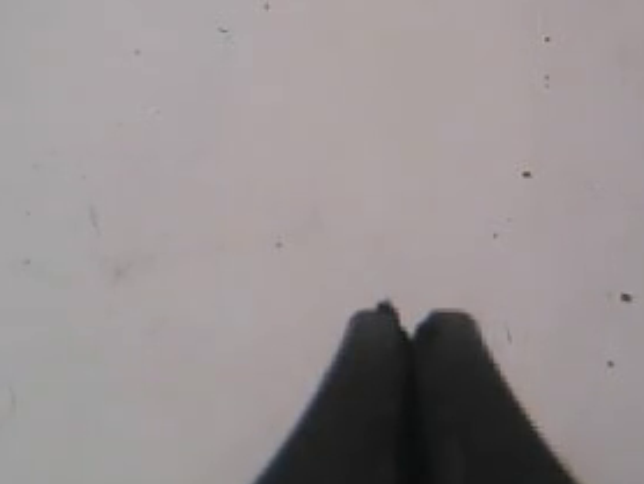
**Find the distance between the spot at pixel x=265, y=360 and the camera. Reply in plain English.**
It's 26.8 centimeters away.

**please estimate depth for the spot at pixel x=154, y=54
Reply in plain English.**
About 33.4 centimeters from the camera.

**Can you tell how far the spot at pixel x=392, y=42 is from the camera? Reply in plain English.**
Its depth is about 34.0 centimeters.

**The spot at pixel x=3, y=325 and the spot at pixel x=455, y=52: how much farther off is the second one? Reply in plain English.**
Around 6.8 centimeters, I think.

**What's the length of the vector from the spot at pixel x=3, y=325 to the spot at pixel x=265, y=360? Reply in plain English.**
About 6.0 centimeters.

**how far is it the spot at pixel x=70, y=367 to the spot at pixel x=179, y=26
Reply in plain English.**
Just about 12.1 centimeters.

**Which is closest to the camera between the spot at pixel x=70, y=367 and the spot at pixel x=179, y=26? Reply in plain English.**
Closer: the spot at pixel x=70, y=367

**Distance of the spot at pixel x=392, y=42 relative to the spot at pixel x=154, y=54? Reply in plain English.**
My estimate is 7.1 centimeters.

